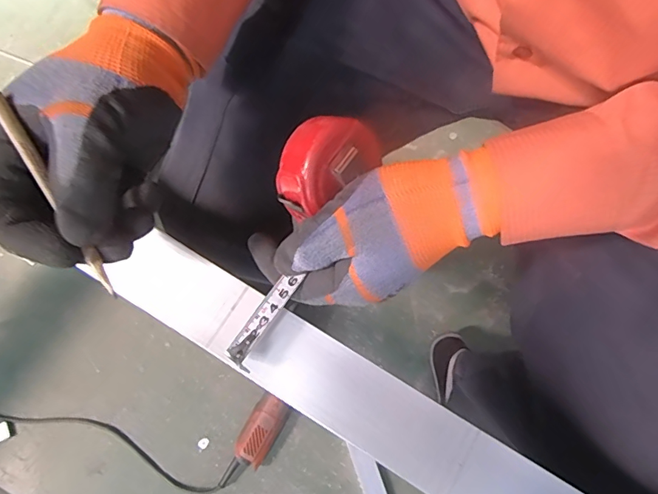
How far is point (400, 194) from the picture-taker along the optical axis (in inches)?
9.69

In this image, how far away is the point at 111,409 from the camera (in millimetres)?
922

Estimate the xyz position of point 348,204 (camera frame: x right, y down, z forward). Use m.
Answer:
(0.011, -0.023, 0.250)

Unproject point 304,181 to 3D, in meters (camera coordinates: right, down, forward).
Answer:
(-0.013, -0.037, 0.258)

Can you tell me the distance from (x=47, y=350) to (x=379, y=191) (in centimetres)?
97.8

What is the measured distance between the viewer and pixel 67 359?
3.124 ft

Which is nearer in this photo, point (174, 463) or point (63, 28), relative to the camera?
point (174, 463)

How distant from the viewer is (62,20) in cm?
118.8

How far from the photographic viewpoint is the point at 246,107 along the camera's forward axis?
36.2 centimetres

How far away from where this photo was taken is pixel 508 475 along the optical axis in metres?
0.278

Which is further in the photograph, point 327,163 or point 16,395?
point 16,395

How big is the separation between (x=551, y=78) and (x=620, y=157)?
4.29 inches

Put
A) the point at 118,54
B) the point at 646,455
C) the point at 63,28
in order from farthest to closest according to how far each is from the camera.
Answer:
the point at 63,28, the point at 646,455, the point at 118,54

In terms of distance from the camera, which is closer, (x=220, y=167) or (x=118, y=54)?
(x=118, y=54)

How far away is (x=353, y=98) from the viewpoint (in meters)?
0.367

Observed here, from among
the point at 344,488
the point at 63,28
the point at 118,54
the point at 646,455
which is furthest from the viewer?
the point at 63,28

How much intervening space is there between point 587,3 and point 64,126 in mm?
252

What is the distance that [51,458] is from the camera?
912 mm

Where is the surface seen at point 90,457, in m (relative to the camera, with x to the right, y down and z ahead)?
(-0.461, 0.406, 0.907)

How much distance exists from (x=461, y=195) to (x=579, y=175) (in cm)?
5.8

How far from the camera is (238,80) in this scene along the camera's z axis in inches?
14.05

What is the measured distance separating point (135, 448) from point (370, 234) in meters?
0.866

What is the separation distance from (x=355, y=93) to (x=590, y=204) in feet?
0.653
